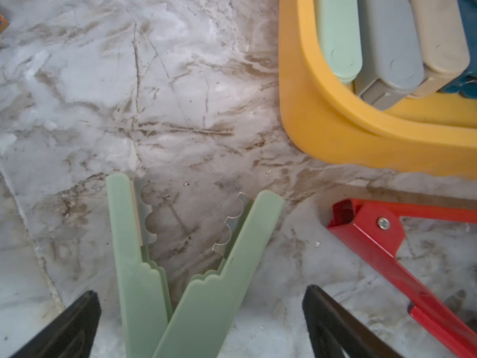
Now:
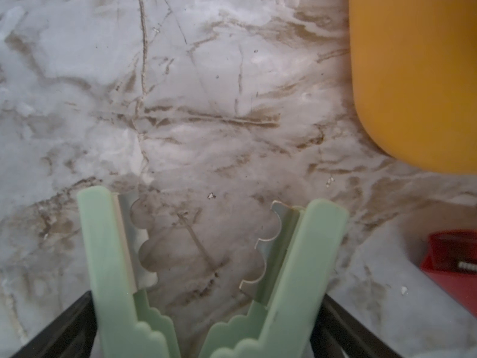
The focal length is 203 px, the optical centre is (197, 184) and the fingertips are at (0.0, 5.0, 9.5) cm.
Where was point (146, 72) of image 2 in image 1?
[139, 98]
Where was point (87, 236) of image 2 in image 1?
[112, 208]
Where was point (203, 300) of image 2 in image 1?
[180, 255]
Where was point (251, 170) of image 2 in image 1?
[214, 165]
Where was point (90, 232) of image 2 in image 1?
[113, 206]
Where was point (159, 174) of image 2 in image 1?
[149, 169]
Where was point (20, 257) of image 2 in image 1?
[48, 230]
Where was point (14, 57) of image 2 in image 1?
[41, 87]
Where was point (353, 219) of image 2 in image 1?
[284, 197]
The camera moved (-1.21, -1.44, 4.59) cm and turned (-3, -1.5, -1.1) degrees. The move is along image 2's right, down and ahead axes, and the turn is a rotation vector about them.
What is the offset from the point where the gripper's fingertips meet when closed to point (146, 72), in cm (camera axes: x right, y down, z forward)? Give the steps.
Same point in image 1: (139, 98)
Lens distortion: small
Without the rotation = (139, 98) rotated by (3, 1.5, 1.1) degrees = (145, 85)
Shift in y = 85 − 72 = 13 px
Pixels from centre = 85 − 184 = -99 px
Depth = (focal length × move down − pixels from centre × move ahead) ÷ shift = (203 × (-1.44) − (-99) × 4.59) ÷ 13 = (-292.32 − (-454.41)) ÷ 13 = 162.09 ÷ 13 = 12.5 cm
Right of the camera ≈ -3.1 cm
Down from the camera ≈ -6.5 cm
Offset = (right, down, depth) − fingertips = (-3.1, -6.5, 12.5) − (0.0, 5.0, 9.5) = (-3.1, -11.5, 3.0) cm
Between the fingers? no
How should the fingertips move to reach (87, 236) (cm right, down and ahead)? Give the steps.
Same point in image 1: (112, 208)
Lens distortion: small
Without the rotation = (112, 208) rotated by (3, 1.5, 1.1) degrees = (118, 196)
Shift in y = 196 − 236 = -40 px
Pixels from centre = 196 − 184 = 12 px
Depth = (focal length × move down − pixels from centre × move ahead) ÷ shift = (203 × (-1.44) − 12 × 4.59) ÷ (-40) = (-292.32 − 55.08) ÷ (-40) = -347.4 ÷ (-40) = 8.7 cm
Right of the camera = (x − centre x) × depth ÷ focal length = (87 − 197) × 8.7 ÷ 203 = -4.7 cm
Down from the camera = (y − centre y) × depth ÷ focal length = (236 − 184) × 8.7 ÷ 203 = 2.2 cm
Offset = (right, down, depth) − fingertips = (-4.7, 2.2, 8.7) − (0.0, 5.0, 9.5) = (-4.7, -2.8, -0.8) cm
Between the fingers? no
